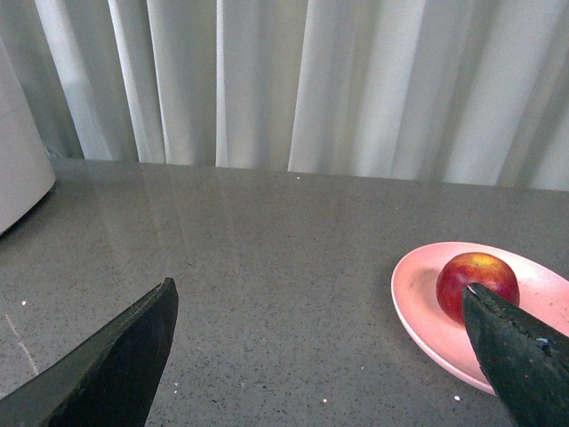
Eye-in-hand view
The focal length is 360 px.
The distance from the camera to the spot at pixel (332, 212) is 61.0 cm.
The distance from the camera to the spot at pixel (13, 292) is 43.9 cm.
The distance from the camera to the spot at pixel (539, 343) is 7.3 cm.
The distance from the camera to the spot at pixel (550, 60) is 57.6 cm.
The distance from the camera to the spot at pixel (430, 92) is 62.1 cm.
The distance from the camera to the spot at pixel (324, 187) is 69.7 cm.
